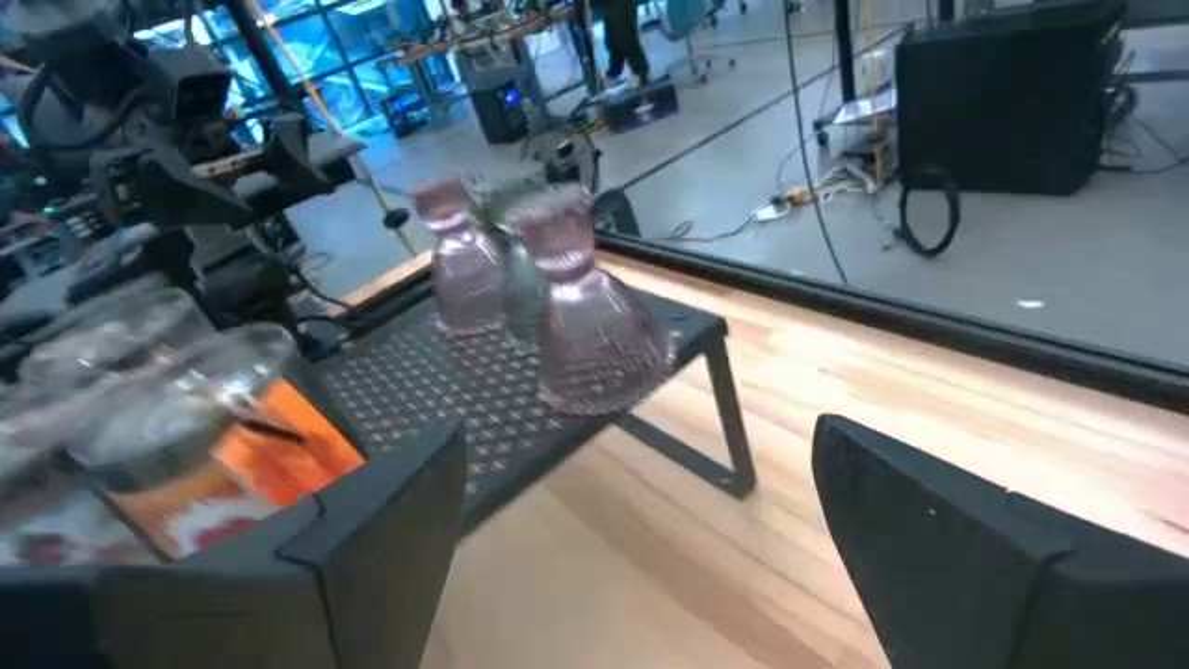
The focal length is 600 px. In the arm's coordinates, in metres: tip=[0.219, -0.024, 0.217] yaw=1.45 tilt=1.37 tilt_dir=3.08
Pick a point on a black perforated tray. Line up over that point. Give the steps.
Black perforated tray: pixel (415, 378)
Going straight down, the gripper lands: below the picture
Error right in the picture: about -0.154 m
Error up in the picture: about 0.210 m
Picture right, in the arm's axes = (cos(yaw), sin(yaw)) = (cos(1.45), sin(1.45)) = (0.121, 0.993)
Picture up, in the arm's axes = (-sin(yaw), cos(yaw)) = (-0.993, 0.121)
Move = error right * picture right + error up * picture up = -0.154 * (0.121, 0.993) + 0.210 * (-0.993, 0.121) = (-0.227, -0.128) m
New position = tip + move = (0.219, -0.024) + (-0.227, -0.128) = (-0.008, -0.152) m
Distance to move = sqrt((-0.227)^2 + (-0.128)^2) = 0.261 m
Lined up before moving (within 0.02 m)? 0.261 >= 0.02, so no
